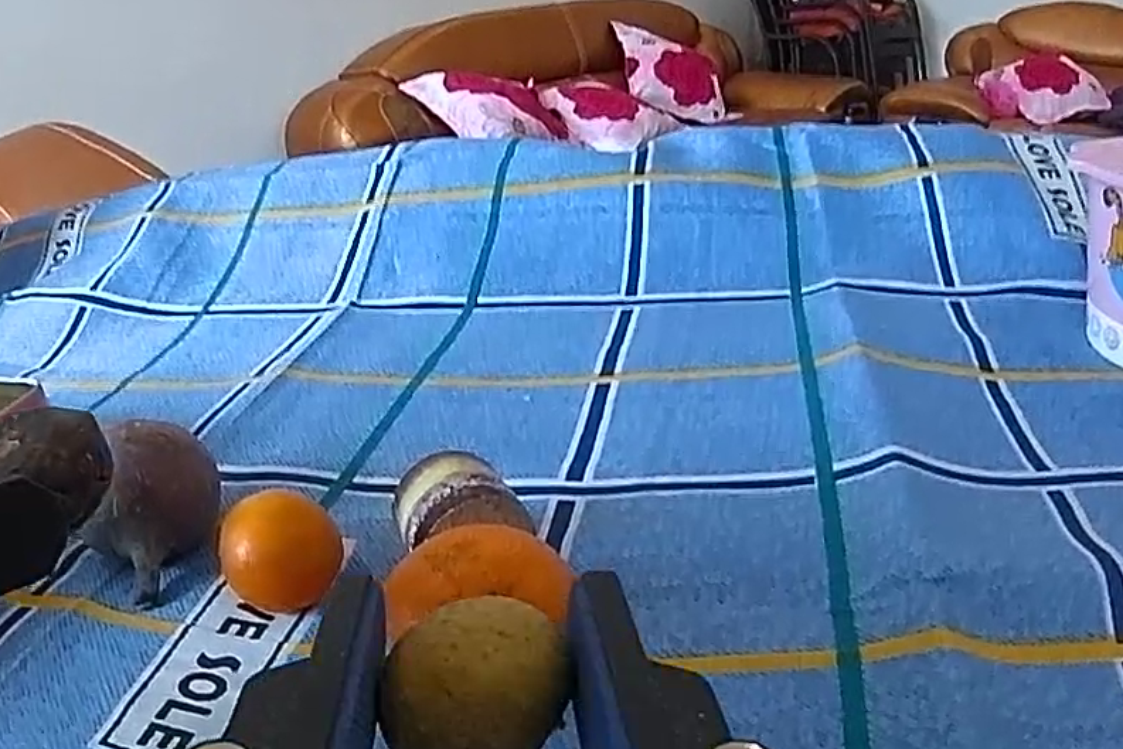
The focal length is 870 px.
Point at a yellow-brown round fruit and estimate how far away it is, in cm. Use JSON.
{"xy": [476, 678], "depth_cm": 10.4}
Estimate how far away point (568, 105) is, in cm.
258.5
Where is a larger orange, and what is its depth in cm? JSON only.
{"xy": [281, 544], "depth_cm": 22.4}
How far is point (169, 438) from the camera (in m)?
0.253
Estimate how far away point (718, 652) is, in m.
0.191
